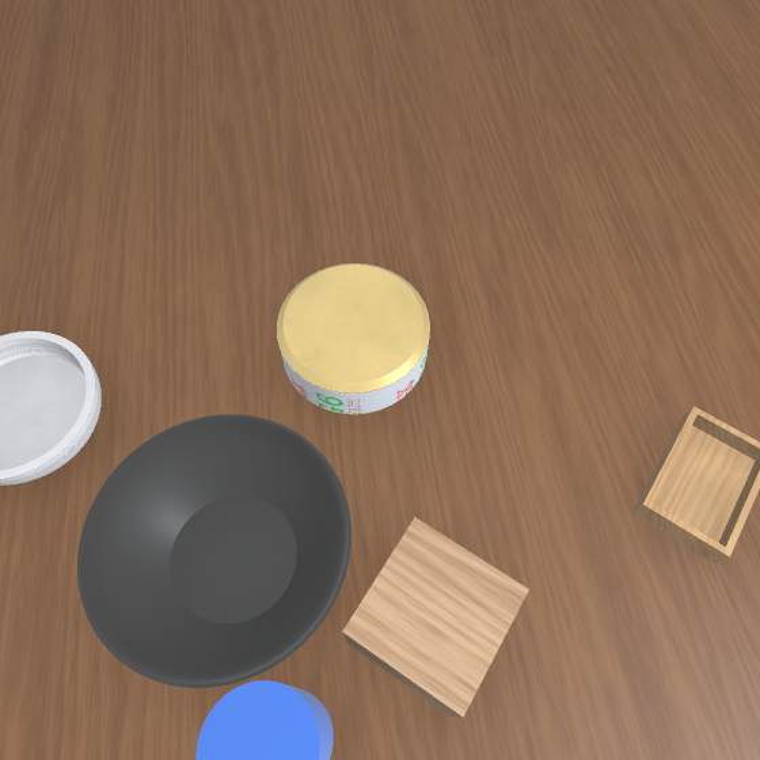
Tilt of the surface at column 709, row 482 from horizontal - 0°
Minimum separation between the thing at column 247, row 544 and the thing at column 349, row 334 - 3.4 cm
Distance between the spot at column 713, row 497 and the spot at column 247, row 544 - 24.4 cm
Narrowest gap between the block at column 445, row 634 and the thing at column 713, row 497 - 8.6 cm
